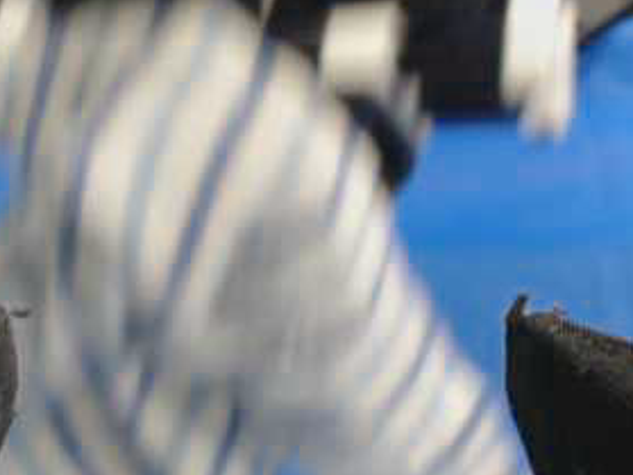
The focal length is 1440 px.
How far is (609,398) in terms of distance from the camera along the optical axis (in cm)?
13.2

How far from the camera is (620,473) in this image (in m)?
0.130

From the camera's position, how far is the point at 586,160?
0.668m

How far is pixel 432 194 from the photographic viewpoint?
660 millimetres

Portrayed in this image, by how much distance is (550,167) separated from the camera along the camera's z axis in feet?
2.186

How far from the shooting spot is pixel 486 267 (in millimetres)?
622

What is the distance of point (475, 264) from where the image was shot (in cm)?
62.4

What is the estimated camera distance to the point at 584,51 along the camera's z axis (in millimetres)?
729

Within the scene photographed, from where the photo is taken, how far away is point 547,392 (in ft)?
0.494
